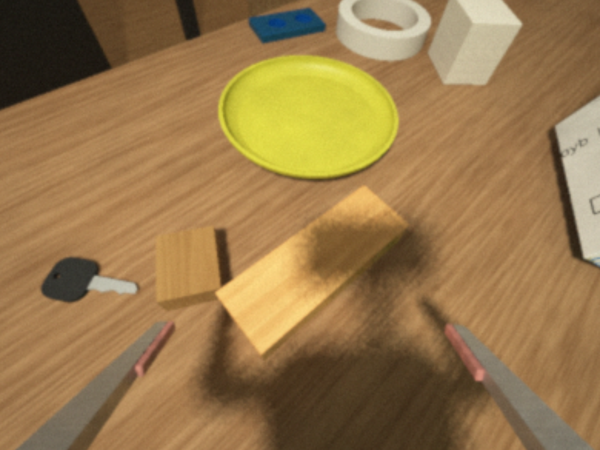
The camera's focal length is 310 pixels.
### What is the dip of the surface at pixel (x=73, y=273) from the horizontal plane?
0 deg

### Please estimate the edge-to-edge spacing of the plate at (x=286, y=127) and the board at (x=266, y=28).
5 cm

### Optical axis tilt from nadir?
31 deg

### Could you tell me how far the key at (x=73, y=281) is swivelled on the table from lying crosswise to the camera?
11 deg

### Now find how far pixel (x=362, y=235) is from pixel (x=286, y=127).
13 cm

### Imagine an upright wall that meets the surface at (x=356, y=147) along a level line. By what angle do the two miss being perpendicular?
0 deg

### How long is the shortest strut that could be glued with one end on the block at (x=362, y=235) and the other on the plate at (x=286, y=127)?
2 cm

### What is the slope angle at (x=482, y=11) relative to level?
0 deg

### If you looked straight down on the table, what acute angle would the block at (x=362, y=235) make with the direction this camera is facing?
45 deg

